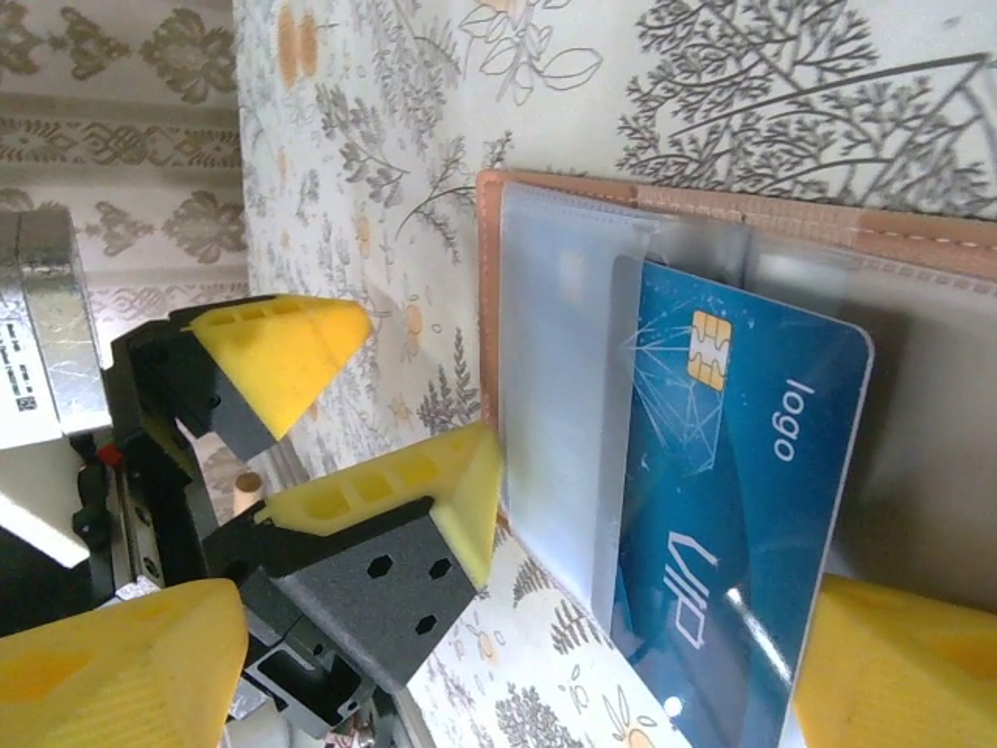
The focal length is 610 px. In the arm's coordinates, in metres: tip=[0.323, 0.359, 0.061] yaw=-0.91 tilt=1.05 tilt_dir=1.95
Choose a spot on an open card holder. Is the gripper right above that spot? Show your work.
Open card holder: at (546, 359)
Going straight down, the gripper lands at: (669, 548)
Offset right in the picture ≈ -0.040 m
Offset up in the picture ≈ 0.030 m
Picture right, in the arm's axes = (cos(yaw), sin(yaw)) = (cos(-0.91), sin(-0.91)) = (0.614, -0.790)
Picture up, in the arm's axes = (-sin(yaw), cos(yaw)) = (0.790, 0.614)
Move = offset right * picture right + offset up * picture up = -0.040 * (0.614, -0.790) + 0.030 * (0.790, 0.614) = (-0.001, 0.050) m
New position = tip + move = (0.323, 0.359) + (-0.001, 0.050) = (0.322, 0.409) m
Length of the move = sqrt((-0.001)^2 + 0.050^2) = 0.050 m
Lined up (within 0.02 m)? 0.050 >= 0.02, so no
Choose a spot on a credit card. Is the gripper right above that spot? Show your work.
Credit card: at (732, 516)
Going straight down, the gripper lands at: (669, 548)
Offset right in the picture ≈ 0.014 m
Offset up in the picture ≈ 0.012 m
Picture right, in the arm's axes = (cos(yaw), sin(yaw)) = (cos(-0.91), sin(-0.91)) = (0.614, -0.790)
Picture up, in the arm's axes = (-sin(yaw), cos(yaw)) = (0.790, 0.614)
Move = offset right * picture right + offset up * picture up = 0.014 * (0.614, -0.790) + 0.012 * (0.790, 0.614) = (0.018, -0.004) m
New position = tip + move = (0.323, 0.359) + (0.018, -0.004) = (0.341, 0.355) m
Length of the move = sqrt(0.018^2 + (-0.004)^2) = 0.018 m
Lined up (within 0.02 m)? 0.018 < 0.02, so yes
